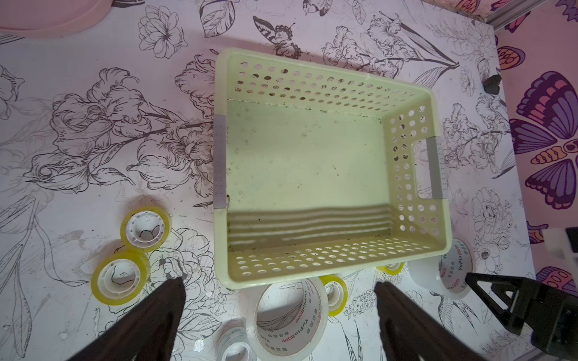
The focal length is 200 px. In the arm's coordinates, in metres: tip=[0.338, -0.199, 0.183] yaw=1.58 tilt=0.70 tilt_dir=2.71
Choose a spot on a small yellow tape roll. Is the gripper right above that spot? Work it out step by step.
Small yellow tape roll: pixel (121, 275)
Going straight down, the gripper lands at: (232, 241)
Gap right in the picture ≈ -0.116 m
Gap up in the picture ≈ -0.028 m
Picture right, in the arm's axes = (cos(yaw), sin(yaw)) = (cos(1.58), sin(1.58)) = (-0.009, 1.000)
Picture up, in the arm's axes = (-sin(yaw), cos(yaw)) = (-1.000, -0.009)
Move = gap right × picture right + gap up × picture up = -0.116 × (-0.009, 1.000) + (-0.028) × (-1.000, -0.009) = (0.029, -0.116) m
Goal = tip + move = (0.338, -0.199) + (0.029, -0.116) = (0.367, -0.315) m
Length of the move = √(0.029² + (-0.116)²) = 0.120 m
Lined up (within 0.02 m)? 0.120 ≥ 0.02, so no
